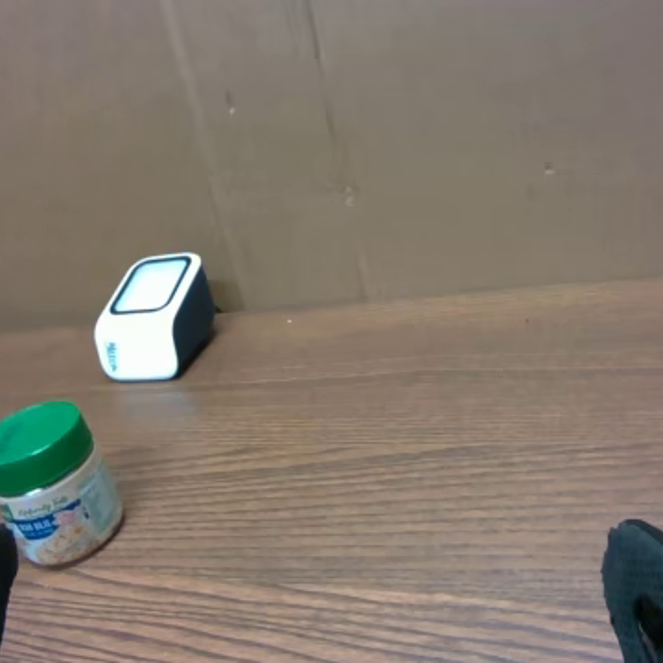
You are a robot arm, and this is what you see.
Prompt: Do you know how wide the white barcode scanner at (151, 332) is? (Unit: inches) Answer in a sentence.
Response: The white barcode scanner at (151, 332) is roughly 4.6 inches across.

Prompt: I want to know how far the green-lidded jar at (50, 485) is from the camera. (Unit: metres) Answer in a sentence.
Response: From the lens, the green-lidded jar at (50, 485) is about 0.349 metres away.

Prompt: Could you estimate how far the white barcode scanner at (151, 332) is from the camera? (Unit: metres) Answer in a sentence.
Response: The white barcode scanner at (151, 332) appears at a camera distance of 0.561 metres.

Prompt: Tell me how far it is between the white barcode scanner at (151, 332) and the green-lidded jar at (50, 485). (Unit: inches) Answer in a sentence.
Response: The green-lidded jar at (50, 485) lies at a distance from the white barcode scanner at (151, 332) of about 9.0 inches.

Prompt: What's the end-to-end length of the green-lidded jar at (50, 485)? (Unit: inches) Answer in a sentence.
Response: The estimate for the length of the green-lidded jar at (50, 485) is 4.0 inches.

